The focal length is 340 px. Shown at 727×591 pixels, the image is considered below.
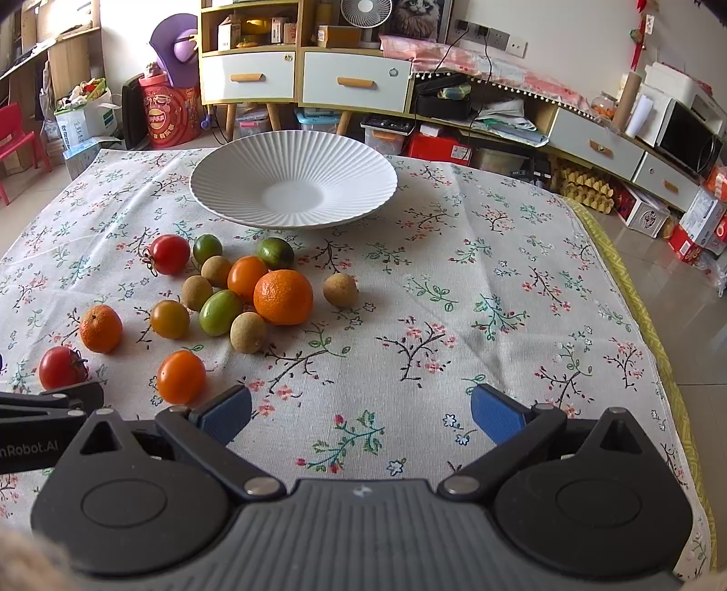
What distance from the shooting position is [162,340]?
22.0cm

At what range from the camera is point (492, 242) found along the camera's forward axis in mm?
322

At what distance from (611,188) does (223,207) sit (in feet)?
5.16

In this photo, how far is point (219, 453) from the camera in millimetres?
65

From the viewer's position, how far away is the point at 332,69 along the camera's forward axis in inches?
36.21

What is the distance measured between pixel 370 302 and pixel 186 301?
14.1 cm

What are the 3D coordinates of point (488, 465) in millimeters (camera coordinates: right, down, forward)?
(26, 32, 61)

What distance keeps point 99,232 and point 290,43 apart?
43.16 inches

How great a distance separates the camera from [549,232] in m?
0.36

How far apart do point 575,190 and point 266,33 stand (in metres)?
1.37

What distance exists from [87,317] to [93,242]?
0.15m

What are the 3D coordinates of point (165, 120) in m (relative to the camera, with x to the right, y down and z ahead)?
(-0.814, -0.784, 1.077)

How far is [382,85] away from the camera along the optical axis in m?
0.96

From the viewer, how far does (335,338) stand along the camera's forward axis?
0.23 m

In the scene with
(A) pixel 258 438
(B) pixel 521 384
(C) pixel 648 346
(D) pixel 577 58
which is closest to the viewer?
(A) pixel 258 438

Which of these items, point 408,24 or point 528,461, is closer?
point 528,461

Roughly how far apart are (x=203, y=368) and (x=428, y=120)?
1143 mm

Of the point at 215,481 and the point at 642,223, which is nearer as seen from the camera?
the point at 215,481

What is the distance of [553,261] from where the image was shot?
12.57 inches

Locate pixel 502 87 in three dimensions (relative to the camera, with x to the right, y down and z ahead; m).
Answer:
(0.486, -0.759, 0.904)

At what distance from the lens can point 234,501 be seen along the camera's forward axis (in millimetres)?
54

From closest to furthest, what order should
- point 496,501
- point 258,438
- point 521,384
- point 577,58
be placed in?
point 496,501
point 258,438
point 521,384
point 577,58

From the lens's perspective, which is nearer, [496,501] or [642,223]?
[496,501]
